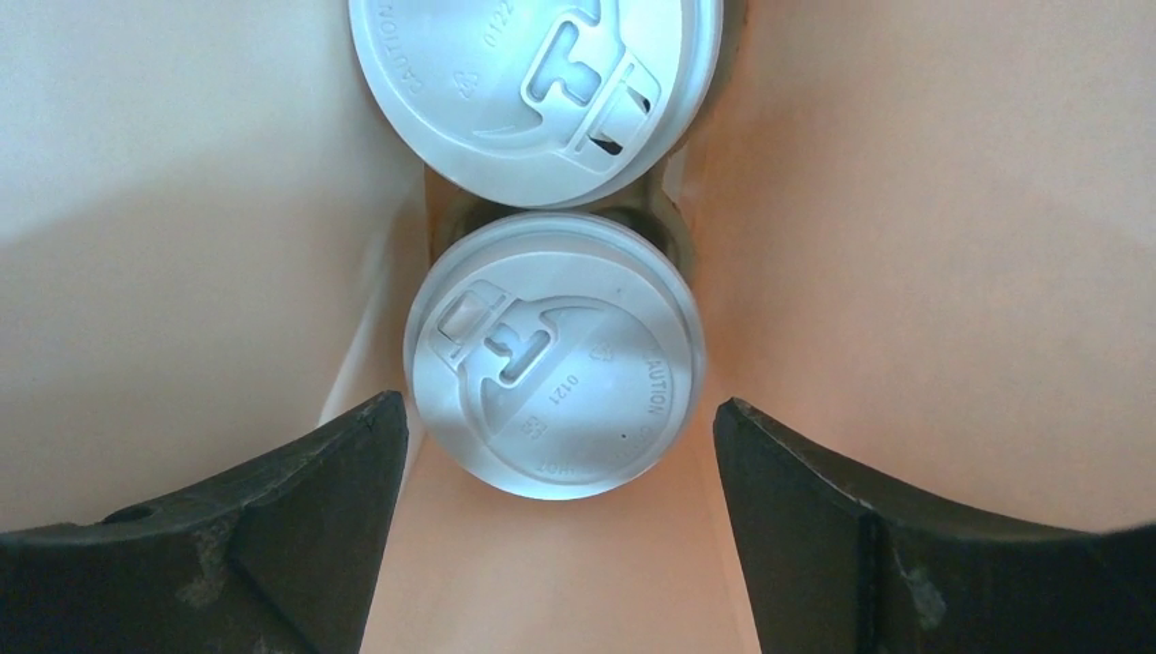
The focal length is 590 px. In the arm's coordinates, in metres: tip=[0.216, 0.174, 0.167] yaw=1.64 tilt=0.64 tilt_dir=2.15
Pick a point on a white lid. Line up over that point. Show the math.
White lid: pixel (555, 353)
Going straight down, the gripper lands at: (534, 380)
Gap right in the image ≈ 0.007 m
Gap up in the image ≈ 0.008 m
Image right, in the arm's axes = (cos(yaw), sin(yaw)) = (cos(1.64), sin(1.64)) = (-0.069, 0.998)
Image up, in the arm's axes = (-sin(yaw), cos(yaw)) = (-0.998, -0.069)
Move = gap right · image right + gap up · image up = 0.007 · (-0.069, 0.998) + 0.008 · (-0.998, -0.069) = (-0.008, 0.006) m
New position = tip + move = (0.216, 0.174) + (-0.008, 0.006) = (0.208, 0.180) m
Length of the move = √((-0.008)² + 0.006²) = 0.010 m
Lined up before the move (within 0.02 m)? 0.010 < 0.02, so yes
